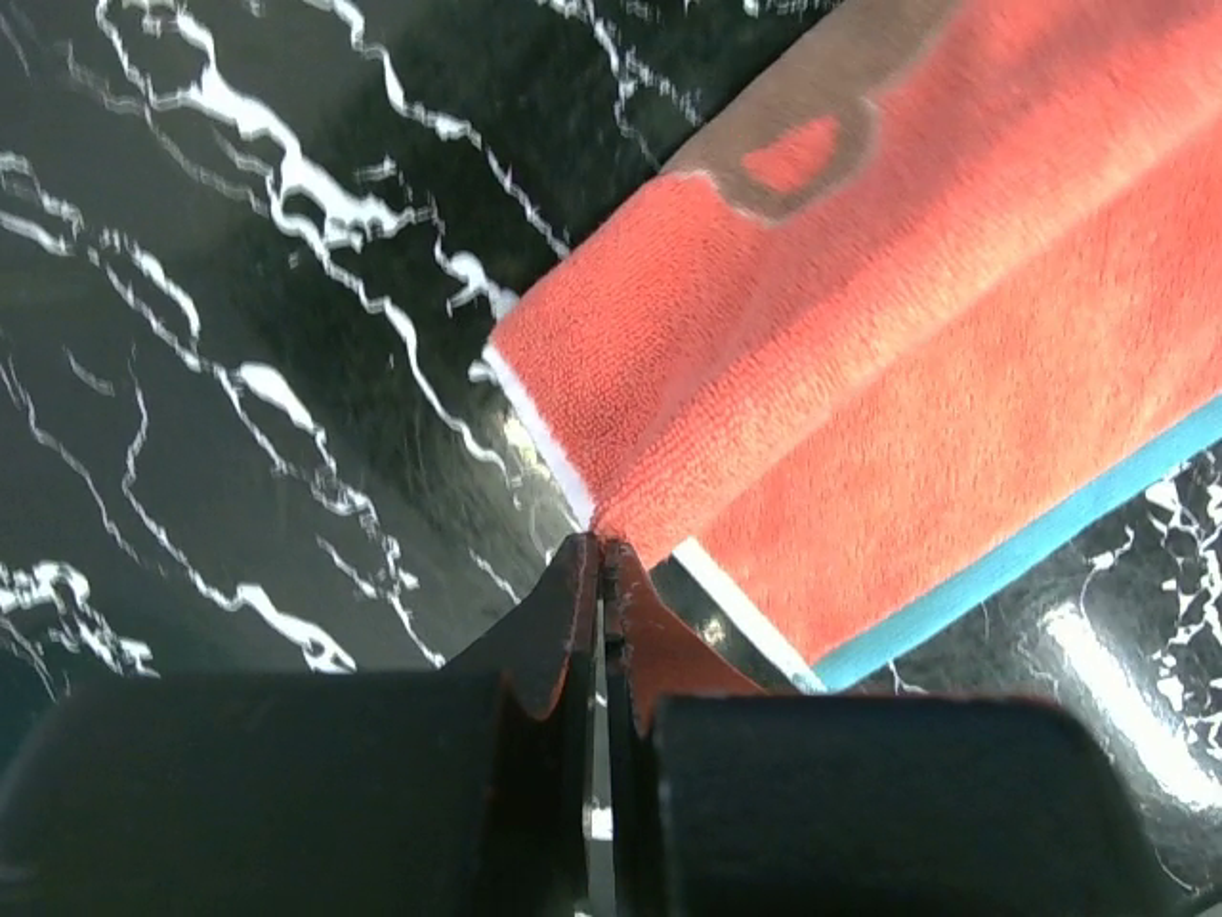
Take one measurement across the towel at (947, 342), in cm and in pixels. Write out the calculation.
Actual size ~ 15.6 cm
Edge pixels: (781, 60), (1049, 516)
Size in the image = sqrt((1049 - 781)**2 + (516 - 60)**2) = 529 px
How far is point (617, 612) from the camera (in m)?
0.10
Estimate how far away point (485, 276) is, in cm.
21.4
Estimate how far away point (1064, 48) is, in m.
0.15
